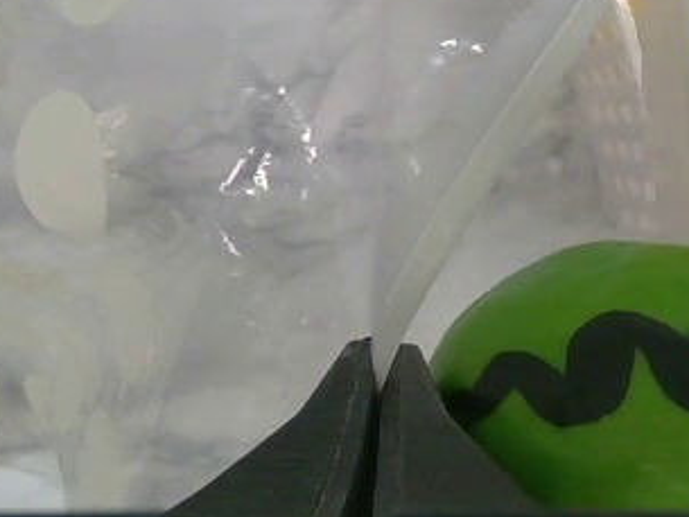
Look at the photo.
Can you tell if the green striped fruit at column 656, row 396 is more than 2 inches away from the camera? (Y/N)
Y

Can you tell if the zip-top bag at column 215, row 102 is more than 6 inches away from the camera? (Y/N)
Y

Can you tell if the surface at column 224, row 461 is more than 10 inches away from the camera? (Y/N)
Y

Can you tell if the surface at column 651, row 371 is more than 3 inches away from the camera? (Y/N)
Y

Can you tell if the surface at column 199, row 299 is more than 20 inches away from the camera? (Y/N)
N

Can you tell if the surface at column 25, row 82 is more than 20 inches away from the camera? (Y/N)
N

